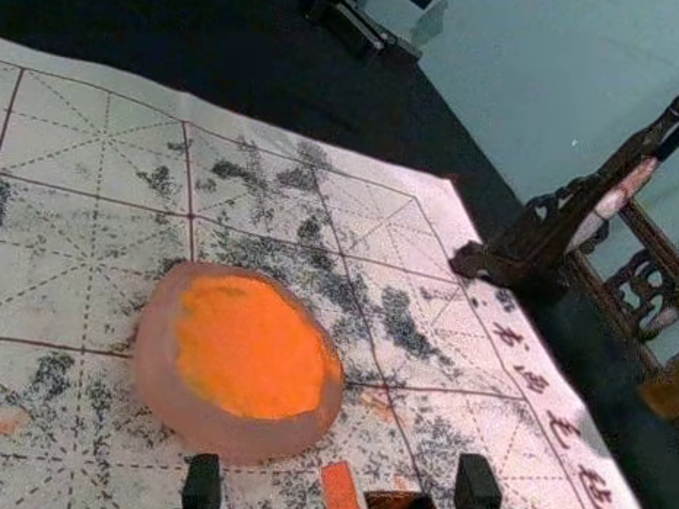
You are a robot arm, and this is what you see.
From the camera, how far is point column 284, row 206? Use metres.
Around 0.37 m.
does point column 336, row 191 sit closer to the lens than point column 159, row 503 does
(Y/N)
N.
Point column 592, row 425 vs point column 568, row 113, which is nearer the lens?
Point column 592, row 425 is nearer.
I wonder if point column 484, row 342 is further away from the camera than point column 18, row 118. (Y/N)
Y.
